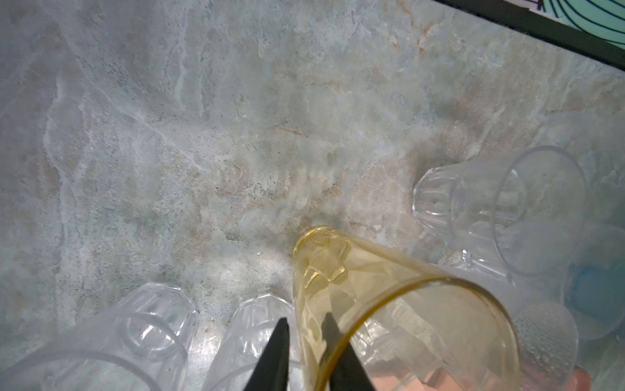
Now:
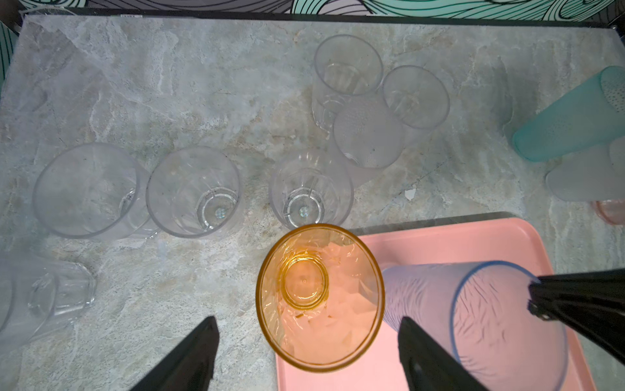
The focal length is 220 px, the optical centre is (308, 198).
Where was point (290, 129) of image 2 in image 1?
[376, 214]
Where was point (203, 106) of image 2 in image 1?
[254, 151]
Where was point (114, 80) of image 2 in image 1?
[87, 57]
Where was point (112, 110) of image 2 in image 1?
[87, 127]
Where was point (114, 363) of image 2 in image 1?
out of view
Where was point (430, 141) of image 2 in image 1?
[534, 258]
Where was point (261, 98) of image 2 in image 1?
[346, 153]
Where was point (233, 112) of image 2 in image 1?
[300, 170]
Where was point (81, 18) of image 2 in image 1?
out of view
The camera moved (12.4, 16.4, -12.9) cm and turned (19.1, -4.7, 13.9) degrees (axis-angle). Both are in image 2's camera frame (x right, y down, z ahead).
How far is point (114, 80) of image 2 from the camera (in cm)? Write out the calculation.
Same point in image 1: (87, 57)
Lens distortion: small, but non-square pixels can throw off triangulation
Depth ~ 31.9 cm
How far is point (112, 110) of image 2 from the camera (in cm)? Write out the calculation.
Same point in image 1: (87, 127)
Lens distortion: small
With the camera's turn undone = (87, 127) rotated by (-19.1, 4.7, -13.9) degrees = (121, 252)
Parallax in y = 252 - 110 = 142 px
Pixels from centre = 252 - 198 = 54 px
Depth = (focal length * move down - pixels from centre * move ahead) / parallax = (220 * 16.4 - 54 * (-12.9)) / 142 = (3608 - (-696.6)) / 142 = 4304.6 / 142 = 30.3 cm
